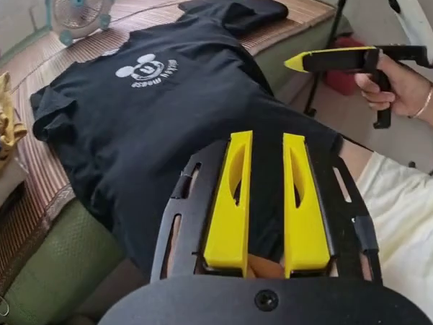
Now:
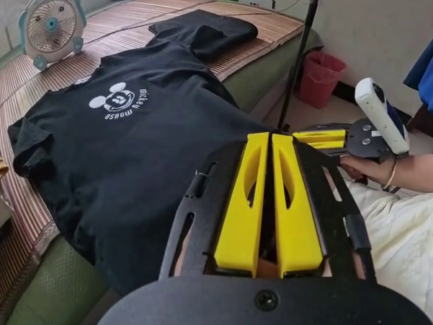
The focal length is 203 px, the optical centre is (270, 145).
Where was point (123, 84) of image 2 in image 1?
[152, 56]
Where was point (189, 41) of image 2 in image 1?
[220, 16]
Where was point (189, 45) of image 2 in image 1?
[221, 19]
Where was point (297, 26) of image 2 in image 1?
[328, 10]
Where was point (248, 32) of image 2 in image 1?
[279, 11]
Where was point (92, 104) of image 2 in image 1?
[119, 73]
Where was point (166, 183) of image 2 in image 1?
[194, 143]
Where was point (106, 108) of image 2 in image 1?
[134, 77]
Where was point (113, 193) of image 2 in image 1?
[137, 154]
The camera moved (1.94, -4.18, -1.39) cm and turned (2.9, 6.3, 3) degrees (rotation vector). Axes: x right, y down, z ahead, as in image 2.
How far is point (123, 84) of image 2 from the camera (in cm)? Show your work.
Same point in image 1: (152, 56)
Lens distortion: too large to triangulate
Depth by eye ≈ 55.3 cm
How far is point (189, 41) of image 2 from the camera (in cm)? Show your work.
Same point in image 1: (220, 16)
Lens distortion: too large to triangulate
Depth by eye ≈ 67.2 cm
